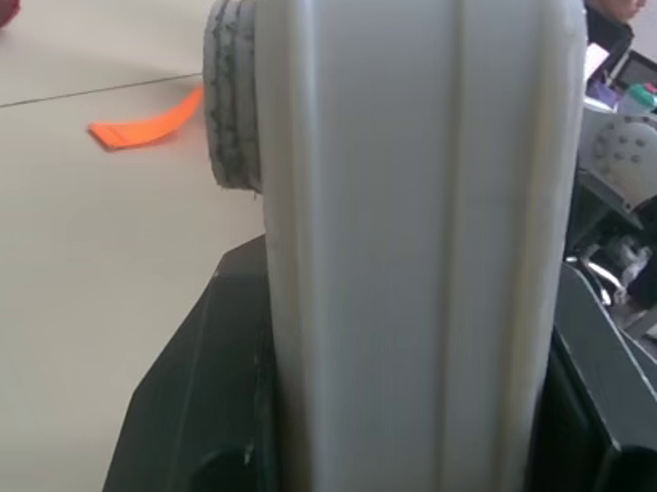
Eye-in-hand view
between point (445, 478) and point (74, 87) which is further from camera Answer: point (74, 87)
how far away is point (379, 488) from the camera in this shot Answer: 6.3 centimeters
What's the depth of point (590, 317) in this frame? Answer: 6.8 centimeters
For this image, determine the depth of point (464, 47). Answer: 5.6 centimeters
